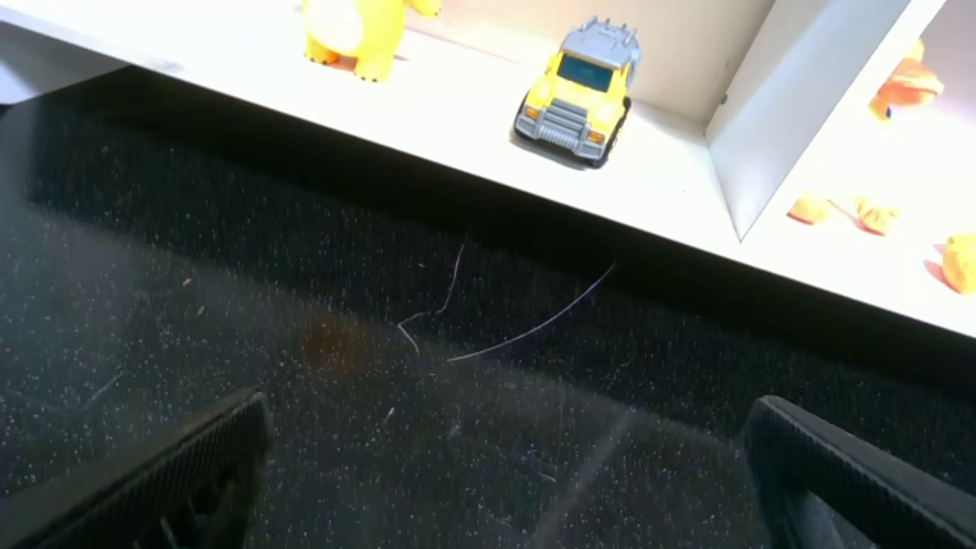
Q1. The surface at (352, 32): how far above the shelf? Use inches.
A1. 1.2

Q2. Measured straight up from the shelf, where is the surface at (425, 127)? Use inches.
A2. 0.0

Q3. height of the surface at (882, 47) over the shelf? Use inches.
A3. 4.3

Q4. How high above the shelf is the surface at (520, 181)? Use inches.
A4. 0.0

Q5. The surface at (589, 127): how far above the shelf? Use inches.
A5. 0.9

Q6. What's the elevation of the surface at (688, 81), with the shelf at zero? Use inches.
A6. 1.0

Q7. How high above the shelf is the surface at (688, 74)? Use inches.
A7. 1.2

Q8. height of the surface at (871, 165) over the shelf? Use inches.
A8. 0.8

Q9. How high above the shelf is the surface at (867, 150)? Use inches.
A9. 1.2

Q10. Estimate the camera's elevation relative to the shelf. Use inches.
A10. 5.4

